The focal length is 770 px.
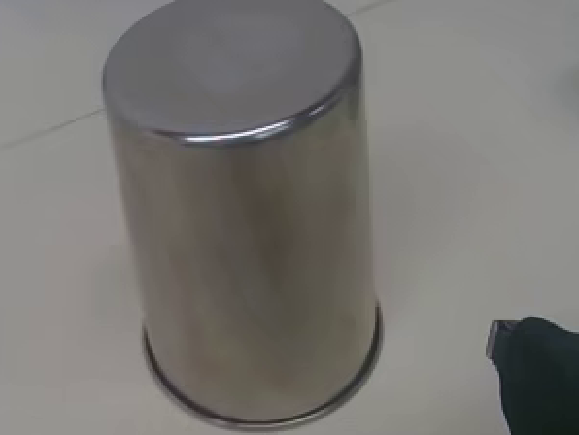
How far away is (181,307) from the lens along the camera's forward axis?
158mm

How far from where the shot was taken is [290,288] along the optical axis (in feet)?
0.495

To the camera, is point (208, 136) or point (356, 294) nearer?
point (208, 136)

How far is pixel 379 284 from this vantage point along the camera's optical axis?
19.8cm

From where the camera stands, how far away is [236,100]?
129 millimetres

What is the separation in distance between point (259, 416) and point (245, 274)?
43 mm

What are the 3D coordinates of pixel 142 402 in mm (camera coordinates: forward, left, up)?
(175, 34, -44)

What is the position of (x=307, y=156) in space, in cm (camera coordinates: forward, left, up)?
(13.4, -0.3, 1.0)

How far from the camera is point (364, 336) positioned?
178 mm

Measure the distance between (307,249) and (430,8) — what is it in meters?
0.161

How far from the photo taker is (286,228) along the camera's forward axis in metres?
0.142

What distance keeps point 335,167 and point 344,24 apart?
2.6 cm

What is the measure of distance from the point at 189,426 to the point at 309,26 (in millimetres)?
90

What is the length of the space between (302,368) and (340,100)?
2.40 inches

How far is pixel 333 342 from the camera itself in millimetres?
166

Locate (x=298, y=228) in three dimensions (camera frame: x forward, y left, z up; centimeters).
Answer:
(14.3, -0.1, -0.2)

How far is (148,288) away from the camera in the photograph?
16.4cm

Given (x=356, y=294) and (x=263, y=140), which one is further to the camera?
(x=356, y=294)

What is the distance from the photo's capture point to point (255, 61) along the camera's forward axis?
136 mm
